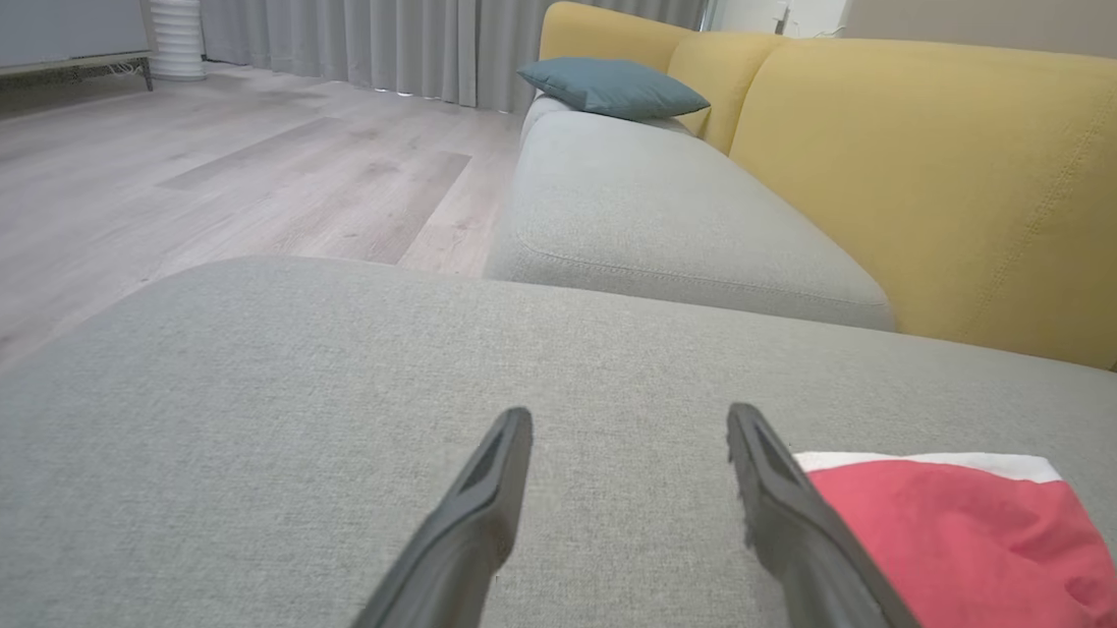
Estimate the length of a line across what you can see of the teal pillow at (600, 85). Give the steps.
True span ≈ 64.8 cm
Edges: (518, 73), (708, 102)
Span in the image = √((708 − 518)² + (102 − 73)²) = 192 px
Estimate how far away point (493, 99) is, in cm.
325.3
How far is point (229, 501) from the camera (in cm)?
19.5
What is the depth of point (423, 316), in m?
0.34
